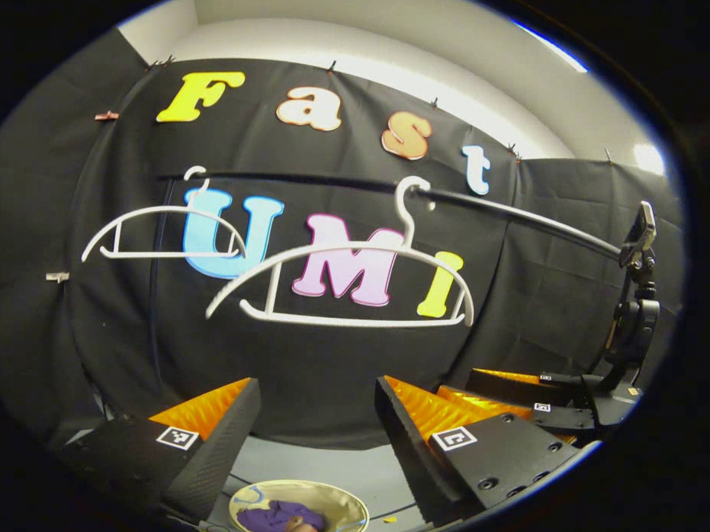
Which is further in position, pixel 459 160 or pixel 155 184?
pixel 459 160

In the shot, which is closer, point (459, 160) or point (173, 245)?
point (173, 245)

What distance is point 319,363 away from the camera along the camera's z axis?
0.692 m

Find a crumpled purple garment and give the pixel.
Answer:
[277,518]

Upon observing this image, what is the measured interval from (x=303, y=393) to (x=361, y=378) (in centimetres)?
20.0

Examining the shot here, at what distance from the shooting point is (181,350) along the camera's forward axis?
0.605 m

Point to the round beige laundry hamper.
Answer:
(348, 511)

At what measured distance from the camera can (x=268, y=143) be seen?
0.594 meters

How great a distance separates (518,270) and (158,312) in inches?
51.72

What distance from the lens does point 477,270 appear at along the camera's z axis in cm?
74.7

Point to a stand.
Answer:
[635, 295]

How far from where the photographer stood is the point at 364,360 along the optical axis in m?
0.718

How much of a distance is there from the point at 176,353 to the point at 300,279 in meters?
0.522

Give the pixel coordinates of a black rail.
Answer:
[516,211]

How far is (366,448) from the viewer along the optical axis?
74.6 cm

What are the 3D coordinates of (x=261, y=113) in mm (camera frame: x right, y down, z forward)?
(-260, -527, 561)

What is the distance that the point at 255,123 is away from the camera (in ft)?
1.833

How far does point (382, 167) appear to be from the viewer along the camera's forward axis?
70.6cm

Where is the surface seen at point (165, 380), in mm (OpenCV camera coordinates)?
(-666, 486, 592)

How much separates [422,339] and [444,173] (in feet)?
2.060
